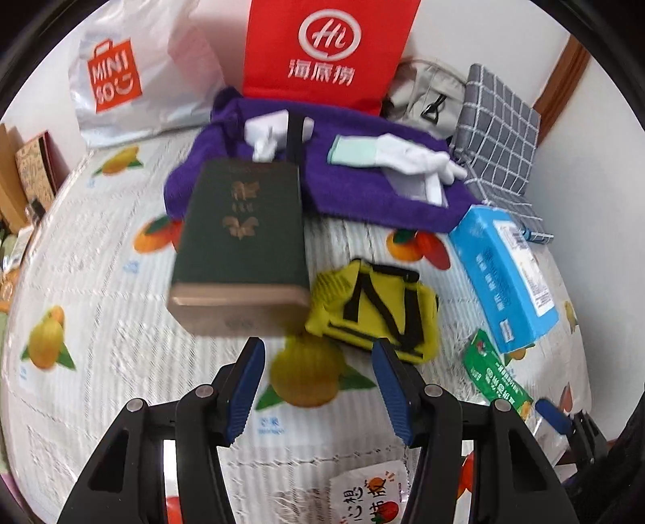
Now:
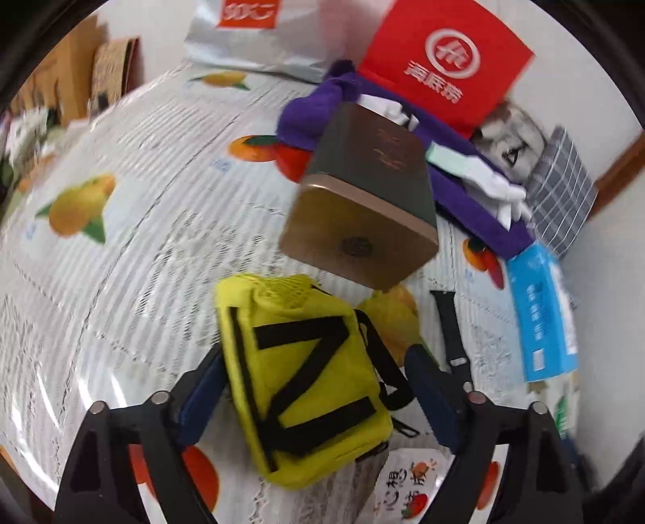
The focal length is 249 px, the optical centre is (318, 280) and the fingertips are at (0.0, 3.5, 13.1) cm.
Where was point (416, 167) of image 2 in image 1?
[280, 212]
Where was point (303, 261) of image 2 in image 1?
[215, 336]
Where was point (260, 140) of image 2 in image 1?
[156, 225]
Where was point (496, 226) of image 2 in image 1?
[420, 207]
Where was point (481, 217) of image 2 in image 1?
[398, 205]
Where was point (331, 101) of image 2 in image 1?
[206, 155]
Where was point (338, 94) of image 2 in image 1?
[218, 138]
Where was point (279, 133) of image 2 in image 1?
[168, 212]
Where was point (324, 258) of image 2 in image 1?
[227, 332]
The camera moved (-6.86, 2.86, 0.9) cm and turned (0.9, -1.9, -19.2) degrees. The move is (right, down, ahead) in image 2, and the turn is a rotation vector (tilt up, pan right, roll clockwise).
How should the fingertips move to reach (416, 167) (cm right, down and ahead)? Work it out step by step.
Match in image 1: (280, 212)
Lens distortion: too large to triangulate
Depth by eye ≈ 14.0 cm
Right of the camera ≈ 6.3 cm
Down from the camera ≈ -7.3 cm
Offset = (right, down, depth) − fingertips = (6.3, -7.3, 14.0) − (0.0, 3.5, 13.1) = (6.3, -10.8, 0.9) cm
Between the fingers? no
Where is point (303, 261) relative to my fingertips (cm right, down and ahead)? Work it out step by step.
Match in image 1: (215, 336)
Lens distortion: too large to triangulate
Depth by eye ≈ 15.4 cm
Right of the camera = (x − centre x) × depth ÷ focal length = (303 − 318) × 15.4 ÷ 249 = -0.9 cm
Down from the camera = (y − centre y) × depth ÷ focal length = (261 − 280) × 15.4 ÷ 249 = -1.2 cm
Offset = (right, down, depth) − fingertips = (-0.9, -1.2, 15.4) − (0.0, 3.5, 13.1) = (-0.9, -4.7, 2.3) cm
Between the fingers? no
